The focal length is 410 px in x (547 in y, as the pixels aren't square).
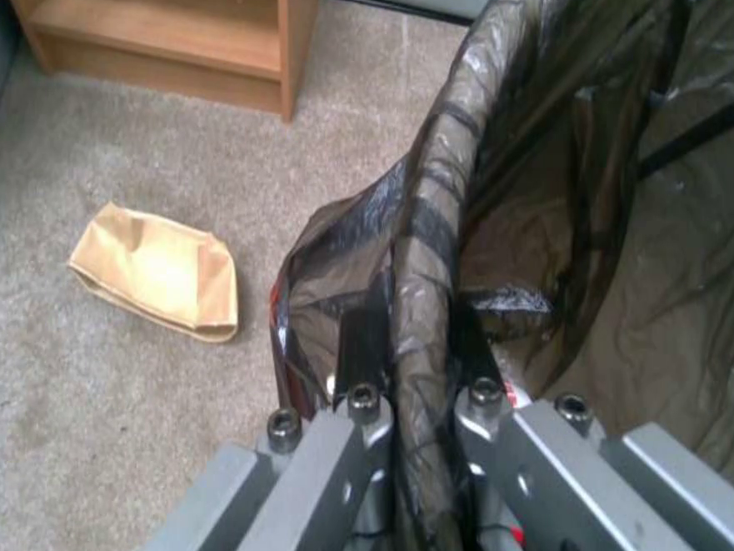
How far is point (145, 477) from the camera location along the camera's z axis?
42.0cm

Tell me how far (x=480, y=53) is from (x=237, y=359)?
419 mm

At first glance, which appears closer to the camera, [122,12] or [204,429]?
[204,429]

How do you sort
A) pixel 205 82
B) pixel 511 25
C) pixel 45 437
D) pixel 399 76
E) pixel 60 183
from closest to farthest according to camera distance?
pixel 511 25
pixel 45 437
pixel 60 183
pixel 205 82
pixel 399 76

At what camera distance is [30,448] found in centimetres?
41.4

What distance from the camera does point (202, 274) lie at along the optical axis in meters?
0.486

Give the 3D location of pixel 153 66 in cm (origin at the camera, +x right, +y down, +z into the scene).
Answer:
(-33.3, -24.5, 64.3)

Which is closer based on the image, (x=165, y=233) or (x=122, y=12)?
(x=165, y=233)

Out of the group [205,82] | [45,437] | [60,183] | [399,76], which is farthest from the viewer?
[399,76]

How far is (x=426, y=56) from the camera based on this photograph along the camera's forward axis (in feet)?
2.663

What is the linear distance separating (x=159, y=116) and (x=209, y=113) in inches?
2.96

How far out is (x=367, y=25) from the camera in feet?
2.727

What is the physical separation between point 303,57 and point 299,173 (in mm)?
197

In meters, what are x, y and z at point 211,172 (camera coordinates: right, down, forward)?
(-0.230, -0.114, 0.610)

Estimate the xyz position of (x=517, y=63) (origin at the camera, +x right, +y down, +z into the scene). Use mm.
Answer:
(55, -58, 151)

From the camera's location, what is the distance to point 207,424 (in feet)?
1.483

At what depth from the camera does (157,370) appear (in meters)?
0.470

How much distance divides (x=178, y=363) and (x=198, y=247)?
10.4 cm

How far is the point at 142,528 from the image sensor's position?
400mm

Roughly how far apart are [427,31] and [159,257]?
0.634 meters

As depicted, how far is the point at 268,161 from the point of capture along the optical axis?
2.088 ft
